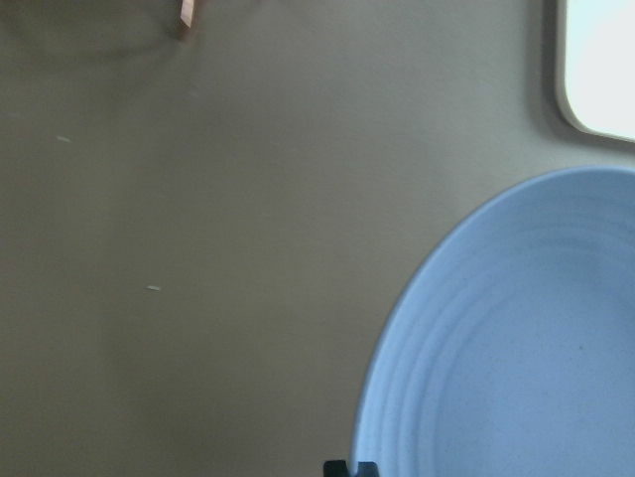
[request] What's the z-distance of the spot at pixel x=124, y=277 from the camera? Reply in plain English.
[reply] The range from the camera to the spot at pixel x=124, y=277 is 21.7 centimetres.
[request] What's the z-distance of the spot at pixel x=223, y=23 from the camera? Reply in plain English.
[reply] The range from the camera to the spot at pixel x=223, y=23 is 23.8 centimetres.
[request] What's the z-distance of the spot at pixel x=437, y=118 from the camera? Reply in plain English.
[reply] The range from the camera to the spot at pixel x=437, y=118 is 29.6 centimetres.
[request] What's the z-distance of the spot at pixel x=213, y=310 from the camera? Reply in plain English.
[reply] The range from the camera to the spot at pixel x=213, y=310 is 23.3 centimetres.
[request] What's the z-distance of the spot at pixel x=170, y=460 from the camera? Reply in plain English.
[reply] The range from the camera to the spot at pixel x=170, y=460 is 22.4 centimetres.
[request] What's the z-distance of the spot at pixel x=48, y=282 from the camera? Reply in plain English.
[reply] The range from the camera to the spot at pixel x=48, y=282 is 20.4 centimetres.
